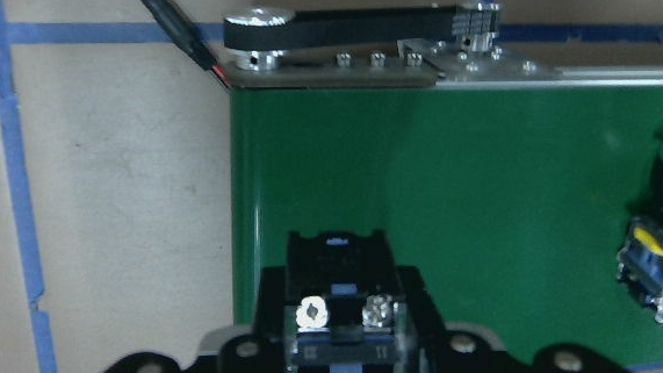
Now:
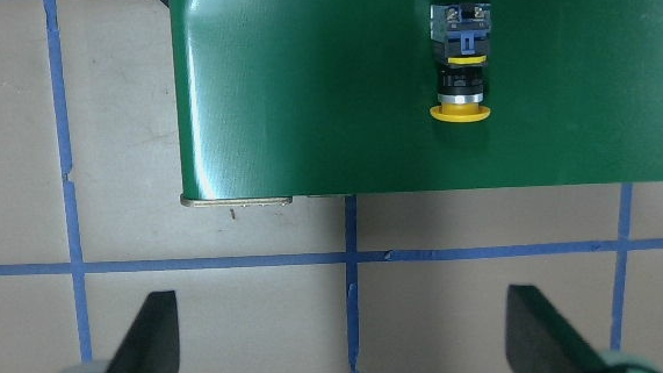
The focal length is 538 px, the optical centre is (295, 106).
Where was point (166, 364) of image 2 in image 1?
on the gripper
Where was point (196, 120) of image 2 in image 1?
hidden
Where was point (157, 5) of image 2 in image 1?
[184, 63]
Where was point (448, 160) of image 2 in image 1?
[630, 330]
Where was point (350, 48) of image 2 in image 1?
[523, 182]
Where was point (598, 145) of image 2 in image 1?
out of view
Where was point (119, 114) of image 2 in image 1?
[117, 220]
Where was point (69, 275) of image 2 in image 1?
out of view
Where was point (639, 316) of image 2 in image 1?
out of view
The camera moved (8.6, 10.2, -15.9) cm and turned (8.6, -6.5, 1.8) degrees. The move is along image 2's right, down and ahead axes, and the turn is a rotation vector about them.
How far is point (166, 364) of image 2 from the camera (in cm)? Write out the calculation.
Same point in image 1: it moves with the camera, so can't triangulate
Depth ≈ 13.3 cm
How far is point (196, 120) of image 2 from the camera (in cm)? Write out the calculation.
Same point in image 1: hidden, so can't triangulate
Depth ≈ 37.4 cm
